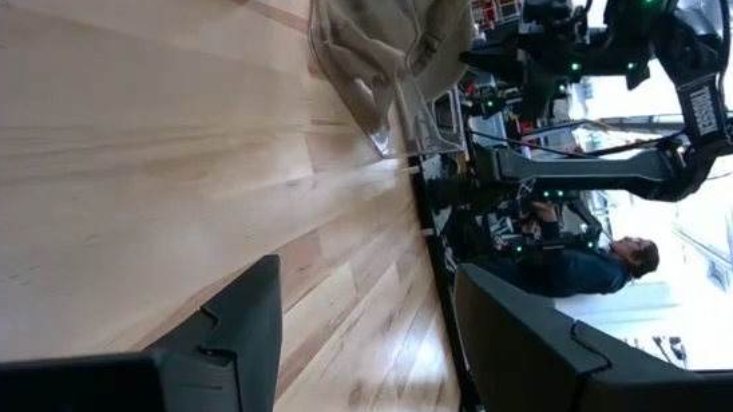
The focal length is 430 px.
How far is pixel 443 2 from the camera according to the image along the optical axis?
19.44 inches

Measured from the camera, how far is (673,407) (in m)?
0.05

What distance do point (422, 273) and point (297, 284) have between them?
371mm

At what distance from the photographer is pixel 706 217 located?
148.64 inches

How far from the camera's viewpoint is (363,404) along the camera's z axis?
395mm

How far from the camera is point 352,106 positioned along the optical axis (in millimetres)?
504

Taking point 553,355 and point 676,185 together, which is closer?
point 553,355

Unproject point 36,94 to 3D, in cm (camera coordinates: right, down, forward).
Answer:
(-13.1, -4.4, 16.7)

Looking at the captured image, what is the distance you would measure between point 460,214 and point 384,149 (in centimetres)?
20.5

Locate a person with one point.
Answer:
(593, 260)

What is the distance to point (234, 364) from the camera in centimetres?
6.3

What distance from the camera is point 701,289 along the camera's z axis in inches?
147.81

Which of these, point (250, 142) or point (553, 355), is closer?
point (553, 355)

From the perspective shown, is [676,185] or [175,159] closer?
[175,159]

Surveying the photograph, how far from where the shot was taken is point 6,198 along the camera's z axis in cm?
14.8

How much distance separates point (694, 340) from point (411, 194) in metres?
4.15

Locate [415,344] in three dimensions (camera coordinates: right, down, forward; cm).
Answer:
(6.4, 18.3, 57.2)

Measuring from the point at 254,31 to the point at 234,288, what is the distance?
31.1cm
